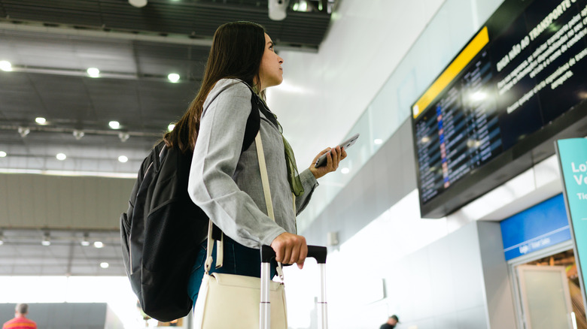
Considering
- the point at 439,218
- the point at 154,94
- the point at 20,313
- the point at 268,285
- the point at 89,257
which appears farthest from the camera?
the point at 89,257

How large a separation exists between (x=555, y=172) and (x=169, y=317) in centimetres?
285

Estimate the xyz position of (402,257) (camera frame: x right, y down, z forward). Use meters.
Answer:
(1.14, 0.96, 5.46)

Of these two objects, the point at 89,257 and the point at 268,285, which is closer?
the point at 268,285

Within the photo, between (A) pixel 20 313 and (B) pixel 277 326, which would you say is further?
(A) pixel 20 313

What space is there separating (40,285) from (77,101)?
1416 cm

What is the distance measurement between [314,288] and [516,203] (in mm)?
5257

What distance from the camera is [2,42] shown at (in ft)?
31.6

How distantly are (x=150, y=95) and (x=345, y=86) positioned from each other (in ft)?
19.5

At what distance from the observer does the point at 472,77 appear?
12.9ft

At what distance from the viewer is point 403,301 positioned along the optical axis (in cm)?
537

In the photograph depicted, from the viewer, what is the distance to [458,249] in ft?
14.6

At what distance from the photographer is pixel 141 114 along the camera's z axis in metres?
13.0

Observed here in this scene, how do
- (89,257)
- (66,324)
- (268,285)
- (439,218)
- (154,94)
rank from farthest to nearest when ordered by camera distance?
(89,257)
(66,324)
(154,94)
(439,218)
(268,285)

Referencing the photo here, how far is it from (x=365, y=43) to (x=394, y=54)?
43.1 inches

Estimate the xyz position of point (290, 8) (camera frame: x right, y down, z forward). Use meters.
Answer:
(-0.06, -2.56, 8.63)

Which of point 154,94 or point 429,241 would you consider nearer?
point 429,241

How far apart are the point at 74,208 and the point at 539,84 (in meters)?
16.1

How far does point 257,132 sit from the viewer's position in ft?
4.12

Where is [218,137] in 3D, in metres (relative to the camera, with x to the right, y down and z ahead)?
(-0.16, -0.06, 1.15)

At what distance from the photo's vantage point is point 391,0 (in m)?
6.16

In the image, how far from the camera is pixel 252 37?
1.45m

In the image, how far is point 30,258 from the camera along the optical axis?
21.4m
